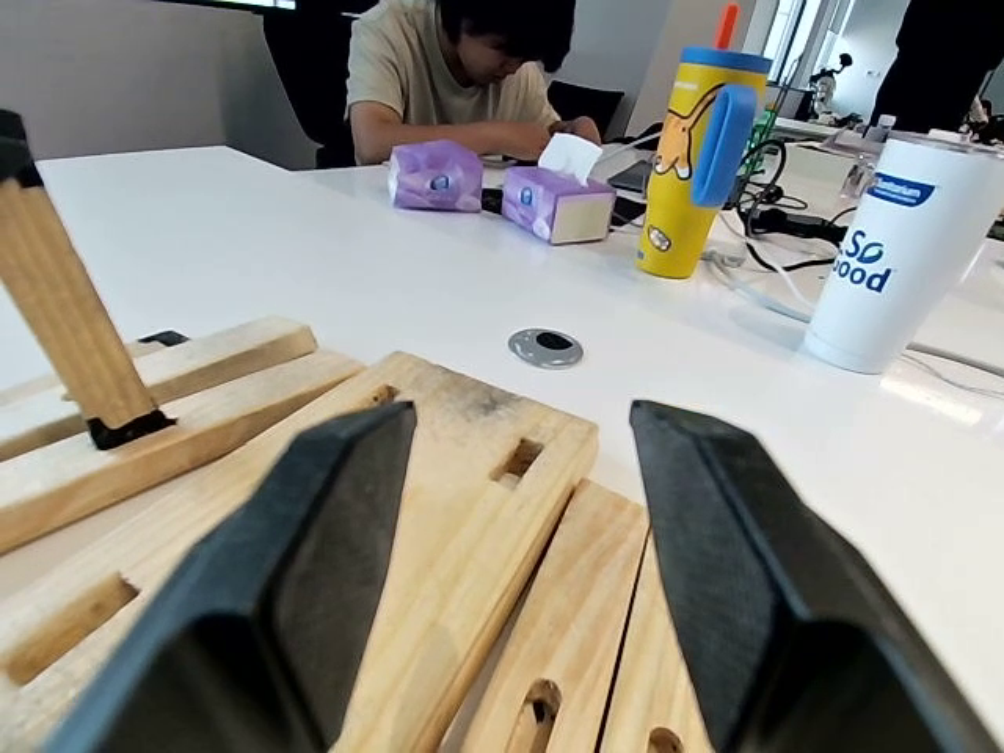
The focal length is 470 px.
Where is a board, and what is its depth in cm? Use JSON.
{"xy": [549, 689], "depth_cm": 14.9}
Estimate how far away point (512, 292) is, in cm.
44.7
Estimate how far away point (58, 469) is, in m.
0.192
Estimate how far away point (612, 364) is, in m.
0.356
